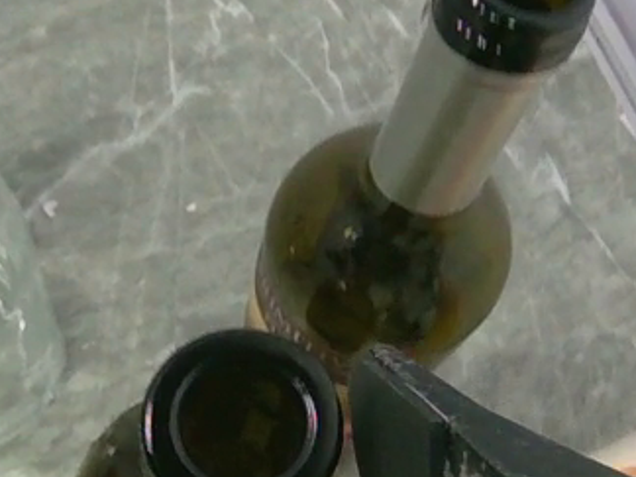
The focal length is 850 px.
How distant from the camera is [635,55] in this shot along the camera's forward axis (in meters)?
0.604

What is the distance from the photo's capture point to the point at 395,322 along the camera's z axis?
0.247 m

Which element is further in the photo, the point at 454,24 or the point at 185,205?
the point at 185,205

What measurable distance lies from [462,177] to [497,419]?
10.5cm

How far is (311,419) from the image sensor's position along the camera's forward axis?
12.4 cm

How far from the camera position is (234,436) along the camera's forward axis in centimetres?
12.3

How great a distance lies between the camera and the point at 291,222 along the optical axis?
0.254 meters

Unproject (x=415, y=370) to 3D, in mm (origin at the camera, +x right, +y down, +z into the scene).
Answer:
(14, 20, 129)

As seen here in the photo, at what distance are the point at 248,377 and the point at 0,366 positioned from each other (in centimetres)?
24.0

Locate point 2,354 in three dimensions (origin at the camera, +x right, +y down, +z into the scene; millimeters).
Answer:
(-127, 46, 327)

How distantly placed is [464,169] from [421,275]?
0.043 metres

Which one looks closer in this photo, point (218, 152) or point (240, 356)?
point (240, 356)

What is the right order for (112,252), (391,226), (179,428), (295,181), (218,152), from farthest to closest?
(218,152)
(112,252)
(295,181)
(391,226)
(179,428)

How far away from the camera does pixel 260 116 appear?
49.5 cm

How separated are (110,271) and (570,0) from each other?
0.317m

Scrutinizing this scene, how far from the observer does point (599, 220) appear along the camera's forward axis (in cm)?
50.0

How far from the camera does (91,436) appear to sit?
1.307ft

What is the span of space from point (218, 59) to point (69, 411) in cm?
22.7

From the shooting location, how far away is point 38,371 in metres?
0.371

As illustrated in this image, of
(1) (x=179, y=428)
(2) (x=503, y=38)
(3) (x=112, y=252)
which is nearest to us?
(1) (x=179, y=428)

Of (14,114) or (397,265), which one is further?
(14,114)

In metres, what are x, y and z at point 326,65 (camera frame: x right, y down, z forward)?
(0.003, -0.103, 0.518)

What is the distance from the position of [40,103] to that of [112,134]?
0.048 metres
